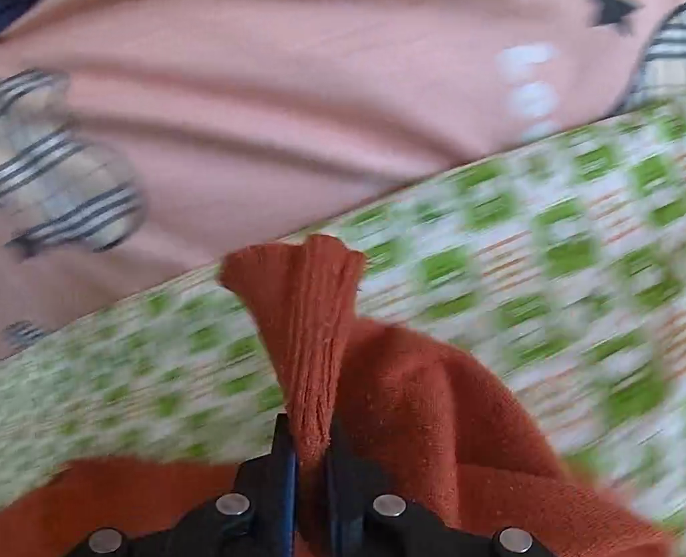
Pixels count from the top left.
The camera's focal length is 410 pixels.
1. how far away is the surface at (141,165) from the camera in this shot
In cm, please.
It's roughly 29.2 centimeters from the lens.
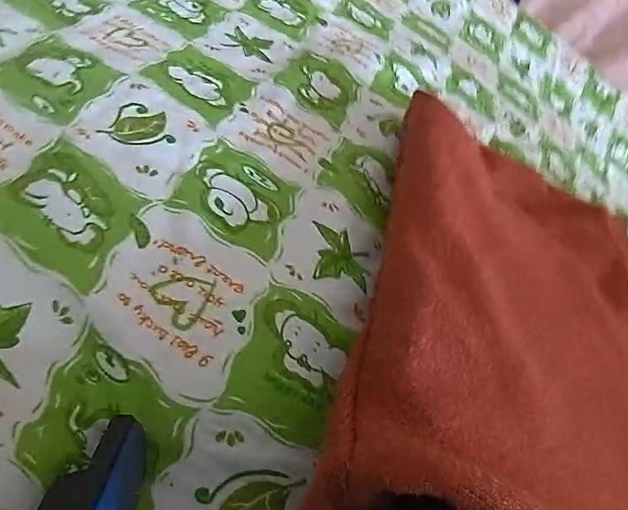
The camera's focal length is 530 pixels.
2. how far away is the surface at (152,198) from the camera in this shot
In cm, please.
It's roughly 15.3 centimeters from the lens.
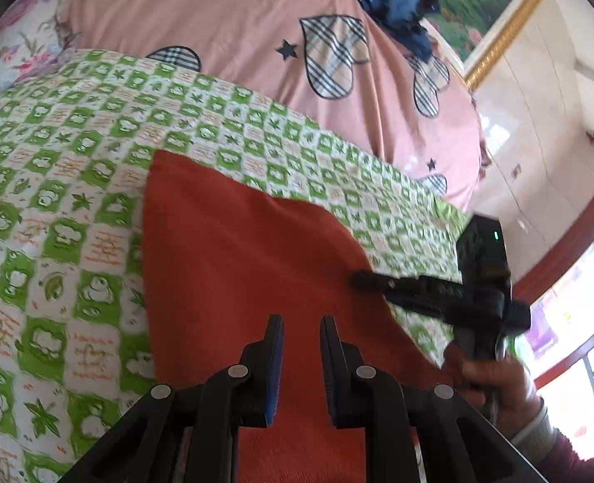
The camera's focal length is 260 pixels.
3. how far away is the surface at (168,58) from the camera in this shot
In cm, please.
It's roughly 36.2 centimeters from the lens.
